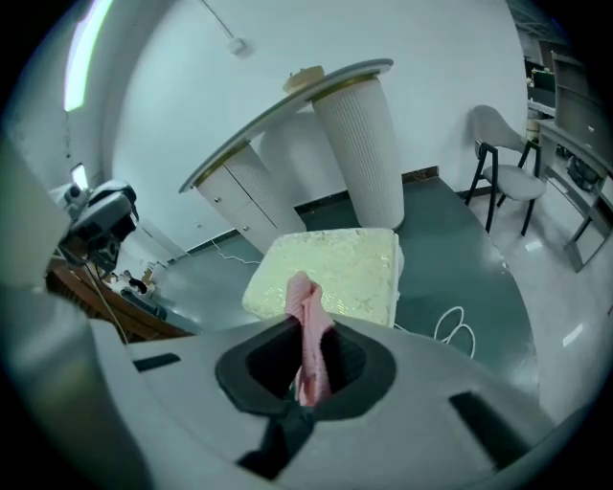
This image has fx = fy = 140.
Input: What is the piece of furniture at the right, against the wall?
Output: It is a grey chair with dark legs and armrests.
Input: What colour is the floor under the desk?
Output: The floor under the desk is dark green.
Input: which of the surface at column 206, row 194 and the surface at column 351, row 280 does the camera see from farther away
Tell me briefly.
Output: It's the surface at column 206, row 194.
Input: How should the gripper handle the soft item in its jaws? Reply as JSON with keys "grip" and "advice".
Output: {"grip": "gentle but firm", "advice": "Keep the jaws closed so the soft fabric doesn't slip, and move slowly to avoid snagging it."}
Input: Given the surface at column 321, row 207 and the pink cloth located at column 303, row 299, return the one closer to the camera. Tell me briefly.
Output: The pink cloth located at column 303, row 299 sits closer.
